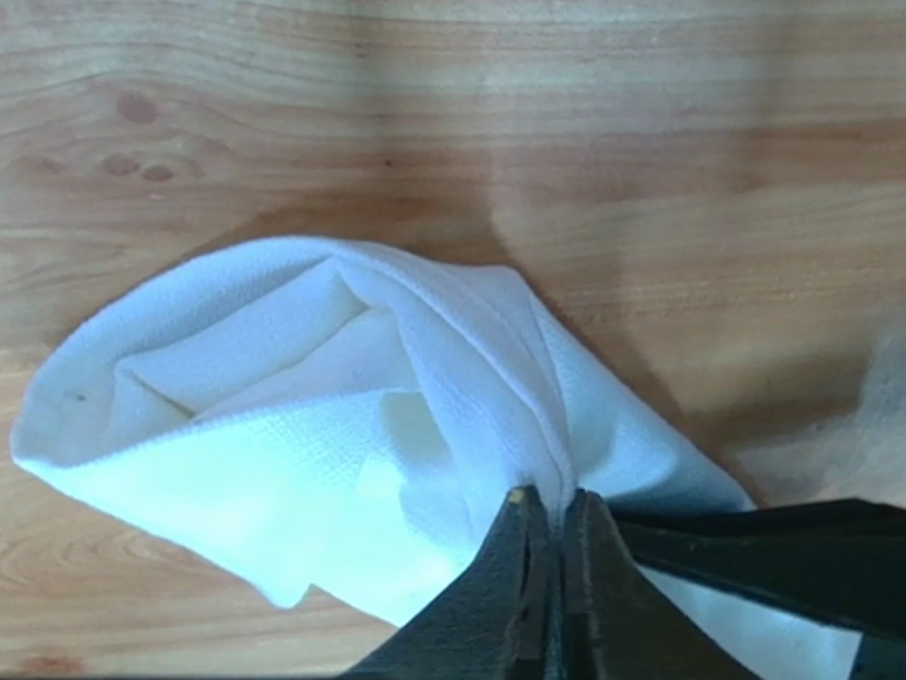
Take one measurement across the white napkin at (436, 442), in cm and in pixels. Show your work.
True size ≈ 15.2 cm
Edge pixels: (34, 377), (744, 492)
Size in the image = sqrt((744 - 34)^2 + (492 - 377)^2) = 719 px
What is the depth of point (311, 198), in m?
0.15
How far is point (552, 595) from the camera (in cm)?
10.1
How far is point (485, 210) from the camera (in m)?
0.16
